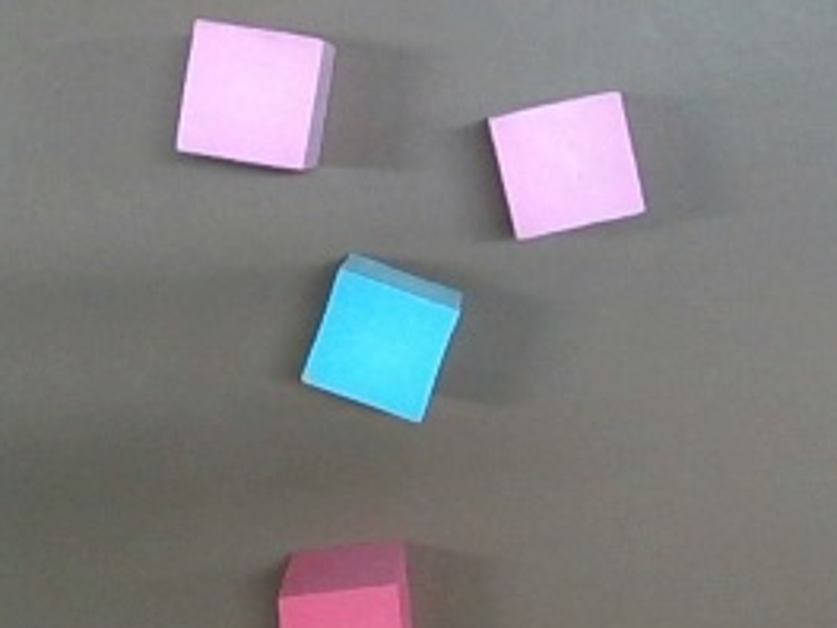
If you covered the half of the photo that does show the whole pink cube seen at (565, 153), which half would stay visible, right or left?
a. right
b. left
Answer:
b
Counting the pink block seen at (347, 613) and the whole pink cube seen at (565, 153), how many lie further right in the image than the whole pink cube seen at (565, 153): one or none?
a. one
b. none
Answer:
b
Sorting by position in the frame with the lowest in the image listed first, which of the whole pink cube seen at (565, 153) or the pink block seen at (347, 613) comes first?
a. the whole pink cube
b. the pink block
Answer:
b
